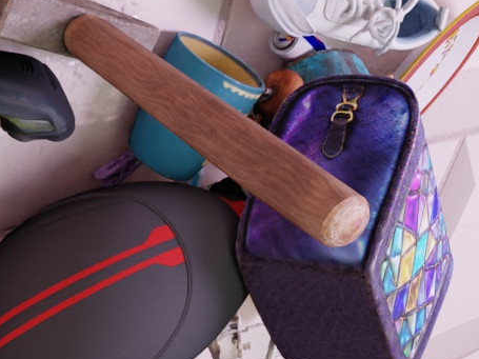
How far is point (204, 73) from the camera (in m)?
0.774
